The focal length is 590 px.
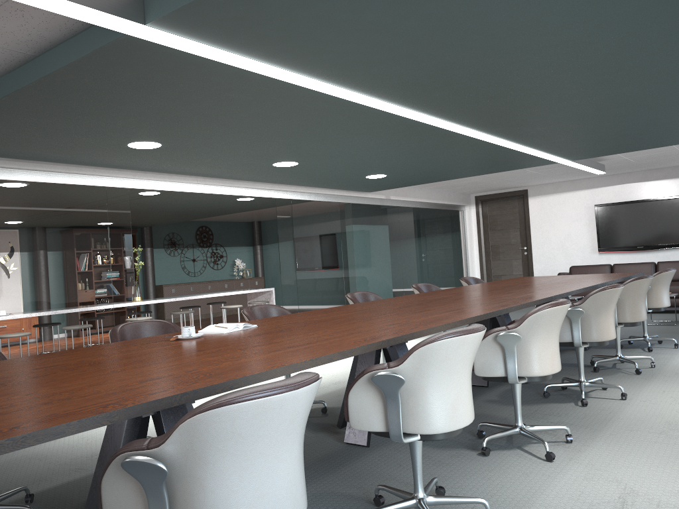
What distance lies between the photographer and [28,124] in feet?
12.3

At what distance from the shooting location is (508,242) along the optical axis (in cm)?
1104

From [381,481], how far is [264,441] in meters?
1.59

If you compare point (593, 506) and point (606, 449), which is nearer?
point (593, 506)

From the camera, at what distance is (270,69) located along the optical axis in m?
2.97

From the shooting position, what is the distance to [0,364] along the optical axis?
7.72ft

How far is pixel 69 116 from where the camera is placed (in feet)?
11.8

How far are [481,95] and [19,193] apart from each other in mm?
3736

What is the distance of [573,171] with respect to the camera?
9.02 m

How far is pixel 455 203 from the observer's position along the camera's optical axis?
35.7 feet

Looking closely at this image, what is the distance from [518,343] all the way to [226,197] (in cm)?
583

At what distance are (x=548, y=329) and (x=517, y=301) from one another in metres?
0.79

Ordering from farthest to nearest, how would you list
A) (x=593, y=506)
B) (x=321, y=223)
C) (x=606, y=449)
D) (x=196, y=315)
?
1. (x=196, y=315)
2. (x=321, y=223)
3. (x=606, y=449)
4. (x=593, y=506)

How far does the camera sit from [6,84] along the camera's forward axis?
314 centimetres

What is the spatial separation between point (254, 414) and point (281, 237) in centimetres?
607

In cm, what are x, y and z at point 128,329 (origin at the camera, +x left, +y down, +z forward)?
(121, 43, 337)

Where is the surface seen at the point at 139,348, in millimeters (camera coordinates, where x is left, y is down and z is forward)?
(881, 413, 2591)

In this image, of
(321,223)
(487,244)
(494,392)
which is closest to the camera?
(494,392)

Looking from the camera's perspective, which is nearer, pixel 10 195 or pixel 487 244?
pixel 10 195

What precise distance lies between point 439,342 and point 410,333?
18.6 inches

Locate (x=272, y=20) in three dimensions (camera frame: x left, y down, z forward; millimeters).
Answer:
(273, -959, 2407)

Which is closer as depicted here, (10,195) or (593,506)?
(593,506)

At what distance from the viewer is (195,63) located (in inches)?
112
